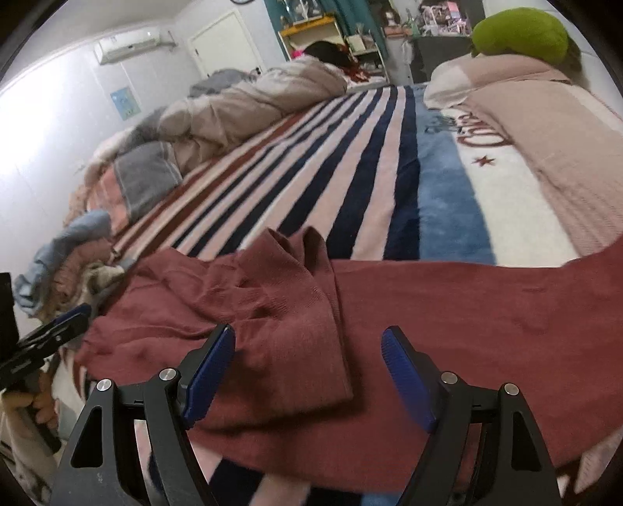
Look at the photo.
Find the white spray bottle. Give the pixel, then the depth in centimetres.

not in frame

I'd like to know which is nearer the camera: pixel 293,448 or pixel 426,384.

pixel 426,384

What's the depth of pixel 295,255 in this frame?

18.4 cm

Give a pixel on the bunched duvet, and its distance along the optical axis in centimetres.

249,104, 70.3 cm

